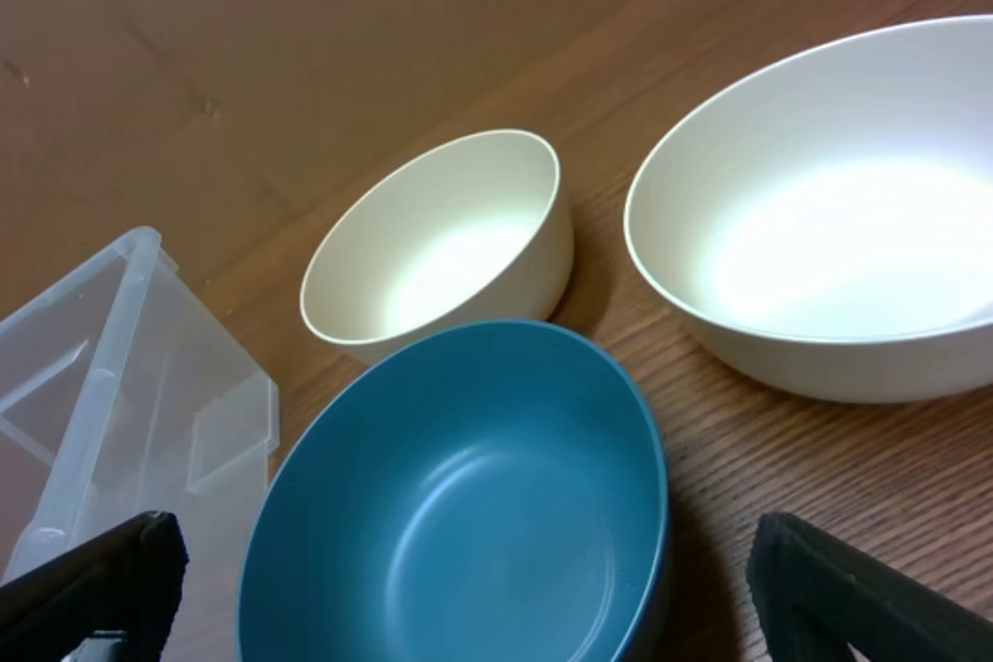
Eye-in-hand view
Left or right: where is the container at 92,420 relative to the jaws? left
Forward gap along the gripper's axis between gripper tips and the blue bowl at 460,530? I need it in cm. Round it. 13 cm
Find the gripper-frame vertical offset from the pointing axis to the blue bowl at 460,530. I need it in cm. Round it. down by 12 cm
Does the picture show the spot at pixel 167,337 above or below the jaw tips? above
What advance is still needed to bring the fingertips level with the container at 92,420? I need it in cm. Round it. 12 cm
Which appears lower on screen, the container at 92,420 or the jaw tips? the jaw tips
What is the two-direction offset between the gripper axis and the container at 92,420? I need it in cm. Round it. left by 14 cm, then down by 6 cm
